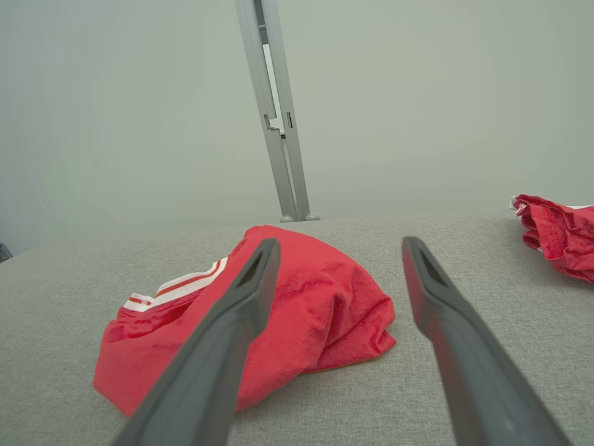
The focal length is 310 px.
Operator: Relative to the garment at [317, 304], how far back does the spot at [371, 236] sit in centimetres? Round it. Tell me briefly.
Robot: It's 19 cm farther away.
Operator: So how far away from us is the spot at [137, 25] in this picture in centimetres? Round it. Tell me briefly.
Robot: That's 68 cm.
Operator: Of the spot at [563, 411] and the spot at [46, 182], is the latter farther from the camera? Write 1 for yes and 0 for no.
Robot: 1
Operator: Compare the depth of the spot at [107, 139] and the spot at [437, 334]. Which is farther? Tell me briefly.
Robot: The spot at [107, 139] is more distant.
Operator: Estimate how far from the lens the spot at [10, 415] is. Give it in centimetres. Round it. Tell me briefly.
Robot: About 26 cm from the camera.
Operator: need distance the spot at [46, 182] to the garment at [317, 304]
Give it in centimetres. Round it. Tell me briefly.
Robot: About 101 cm.
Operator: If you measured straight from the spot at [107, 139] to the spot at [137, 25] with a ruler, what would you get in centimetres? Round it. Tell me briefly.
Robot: It's about 29 cm.
